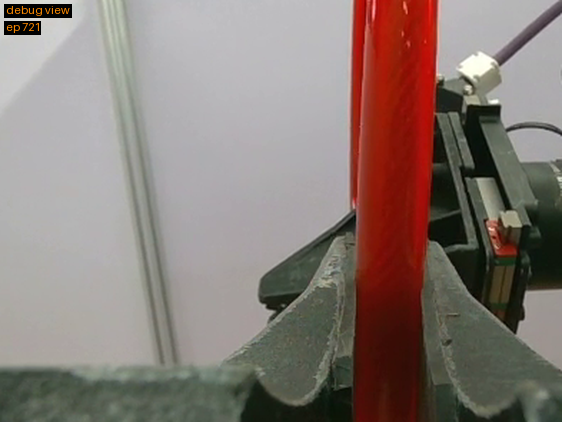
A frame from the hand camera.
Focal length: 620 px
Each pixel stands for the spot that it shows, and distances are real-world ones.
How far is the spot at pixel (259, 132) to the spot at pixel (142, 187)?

23.6 cm

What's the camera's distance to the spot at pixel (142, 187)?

109.5 cm

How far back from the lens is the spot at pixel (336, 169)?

92.7 cm

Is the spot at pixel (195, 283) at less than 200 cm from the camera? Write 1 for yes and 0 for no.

1

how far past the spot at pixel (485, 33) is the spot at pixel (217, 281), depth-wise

25.9 cm

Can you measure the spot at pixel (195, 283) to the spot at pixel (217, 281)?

4.6 cm

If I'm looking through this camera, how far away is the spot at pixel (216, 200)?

104.1 cm

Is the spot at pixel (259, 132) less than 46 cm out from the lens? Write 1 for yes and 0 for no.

0

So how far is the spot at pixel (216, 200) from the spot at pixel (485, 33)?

50.1 cm

